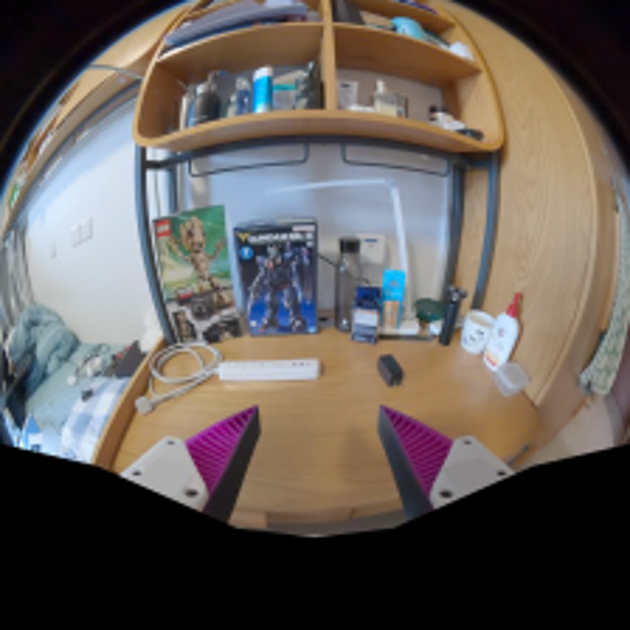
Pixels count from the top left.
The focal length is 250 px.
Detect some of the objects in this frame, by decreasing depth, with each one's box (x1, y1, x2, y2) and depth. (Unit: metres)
white desk lamp: [267, 177, 419, 335], 0.657 m
transparent water bottle: [335, 236, 363, 332], 0.602 m
Gundam model kit box: [233, 219, 318, 338], 0.564 m
Gundam model kit box: [155, 205, 242, 343], 0.537 m
white power strip: [219, 357, 321, 382], 0.514 m
black power adapter: [377, 354, 402, 385], 0.495 m
white bottle: [484, 292, 523, 371], 0.450 m
clear plastic cup: [492, 363, 529, 397], 0.413 m

